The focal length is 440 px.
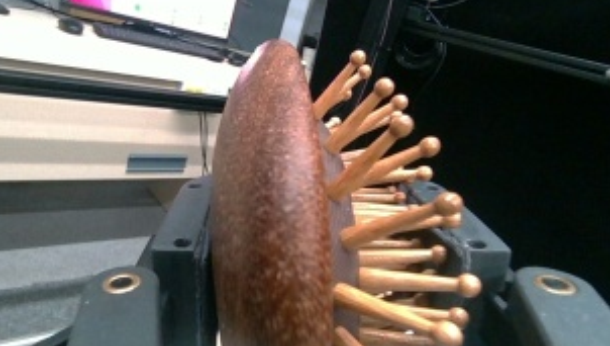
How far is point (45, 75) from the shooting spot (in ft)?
2.763

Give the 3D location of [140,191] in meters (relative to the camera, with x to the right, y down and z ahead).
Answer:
(-0.780, 0.086, 2.006)

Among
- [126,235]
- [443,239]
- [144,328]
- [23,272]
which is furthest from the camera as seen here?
[126,235]

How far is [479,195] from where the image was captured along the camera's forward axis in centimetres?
129.5

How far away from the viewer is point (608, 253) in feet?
3.496

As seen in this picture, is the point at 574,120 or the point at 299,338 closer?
the point at 299,338

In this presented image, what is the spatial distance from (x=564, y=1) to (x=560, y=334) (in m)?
1.271

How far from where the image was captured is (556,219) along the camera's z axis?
1144mm

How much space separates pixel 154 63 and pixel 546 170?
1.101m

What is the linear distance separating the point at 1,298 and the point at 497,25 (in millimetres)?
1575

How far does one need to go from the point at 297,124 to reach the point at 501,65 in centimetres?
129.6

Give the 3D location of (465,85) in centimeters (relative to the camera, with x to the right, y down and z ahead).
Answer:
(45.7, -24.9, 131.4)

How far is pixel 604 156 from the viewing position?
41.67 inches

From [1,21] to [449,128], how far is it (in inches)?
51.48

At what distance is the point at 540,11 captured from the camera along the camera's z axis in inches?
45.25

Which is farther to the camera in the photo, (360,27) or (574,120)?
(360,27)

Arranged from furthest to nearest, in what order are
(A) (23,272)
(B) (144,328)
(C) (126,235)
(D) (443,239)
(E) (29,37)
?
1. (C) (126,235)
2. (A) (23,272)
3. (E) (29,37)
4. (D) (443,239)
5. (B) (144,328)

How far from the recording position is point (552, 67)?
108.1cm

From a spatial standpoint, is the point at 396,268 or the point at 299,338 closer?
the point at 299,338

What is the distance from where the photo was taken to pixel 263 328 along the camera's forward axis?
0.063 metres

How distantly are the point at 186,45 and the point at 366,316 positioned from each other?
1.611m

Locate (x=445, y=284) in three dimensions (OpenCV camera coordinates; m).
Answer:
(0.025, 0.020, 0.081)

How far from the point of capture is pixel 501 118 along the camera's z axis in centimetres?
123.9
